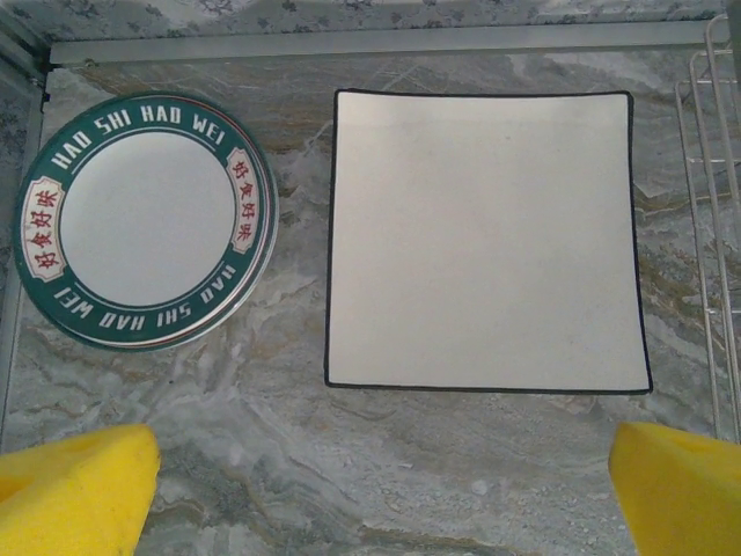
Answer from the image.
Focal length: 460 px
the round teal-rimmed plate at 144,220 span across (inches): 7.5
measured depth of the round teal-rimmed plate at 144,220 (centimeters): 33.4
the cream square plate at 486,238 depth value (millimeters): 342
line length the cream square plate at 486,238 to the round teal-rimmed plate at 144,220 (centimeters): 25.5
